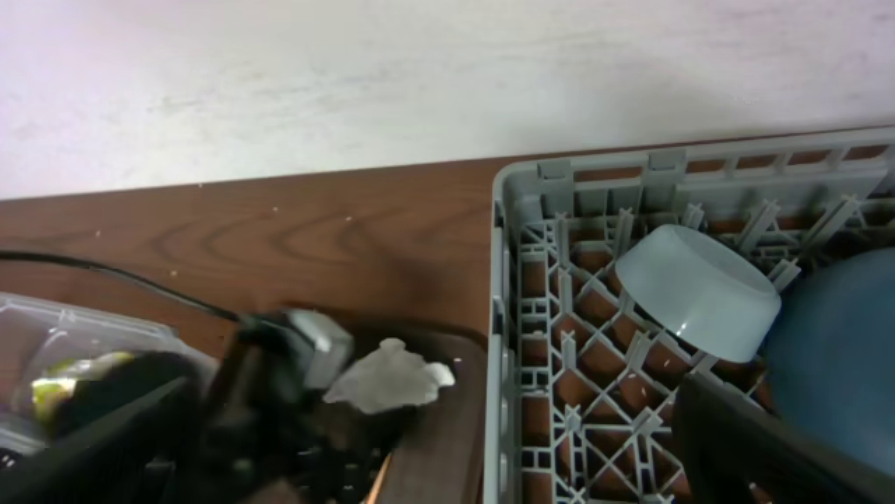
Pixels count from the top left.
Which lateral direction should the end effector move to get clear of the white tissue @ (389,380)? right
From the camera's view, to reach the white tissue @ (389,380), which way must the large blue round dish @ (831,336) travel horizontally? left
Would 0.4 metres of travel straight ahead put the fingertips short of the white tissue @ (389,380)? Yes or no? no
